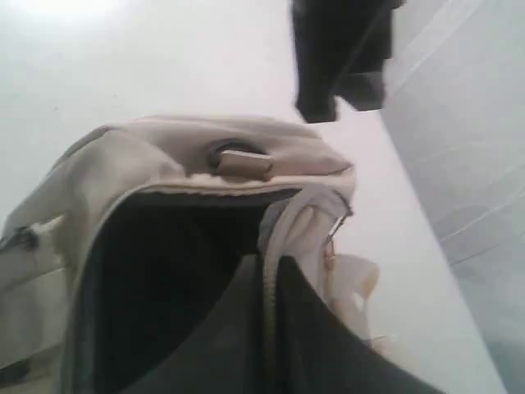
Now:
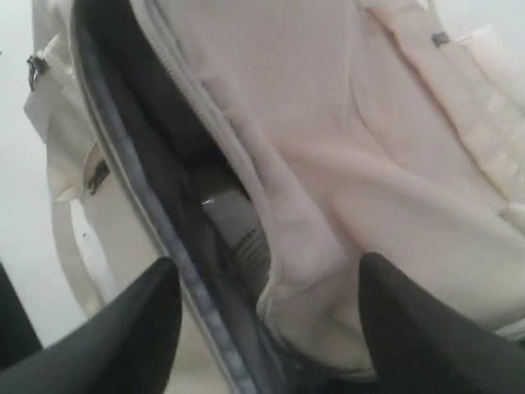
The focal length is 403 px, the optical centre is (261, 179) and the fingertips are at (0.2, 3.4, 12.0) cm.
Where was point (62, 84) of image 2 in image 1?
[45, 271]
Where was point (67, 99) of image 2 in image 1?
[37, 290]
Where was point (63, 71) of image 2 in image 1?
[52, 258]
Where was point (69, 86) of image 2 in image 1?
[51, 276]
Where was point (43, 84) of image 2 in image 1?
[17, 257]
